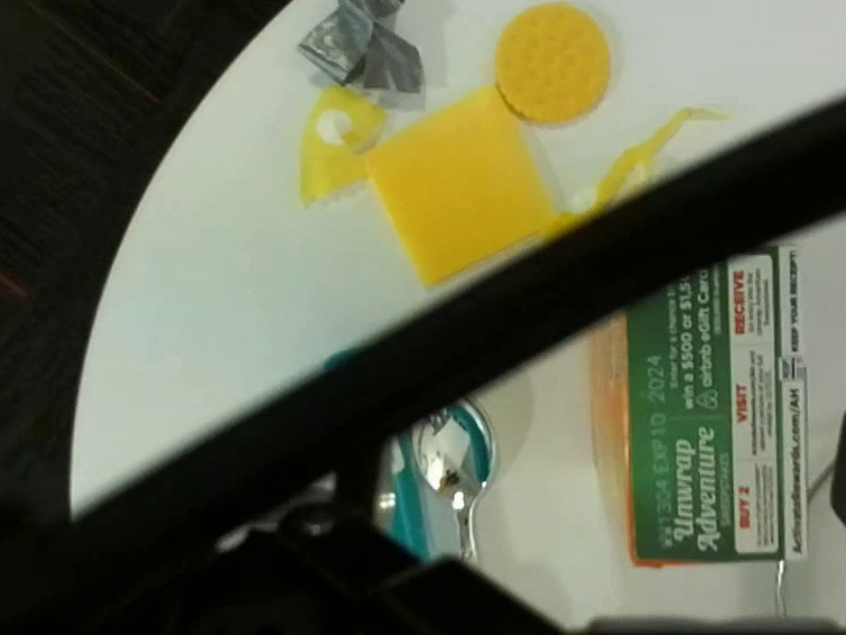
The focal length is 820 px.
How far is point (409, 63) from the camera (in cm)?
33.9
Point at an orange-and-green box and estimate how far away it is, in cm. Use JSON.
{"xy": [713, 423], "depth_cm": 23.4}
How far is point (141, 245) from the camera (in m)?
0.369
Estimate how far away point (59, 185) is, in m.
1.106
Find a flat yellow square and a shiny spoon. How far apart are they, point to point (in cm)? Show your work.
Flat yellow square: at (462, 186), depth: about 34.7 cm
Shiny spoon: at (452, 458), depth: about 34.7 cm
Offset in the image plane: about 11.5 cm
Depth offset = 34.7 - 34.7 = 0.0 cm
Distance = sqrt(offset in the image plane^2 + depth offset^2) = sqrt(11.5^2 + 0.0^2) = 11.5 cm
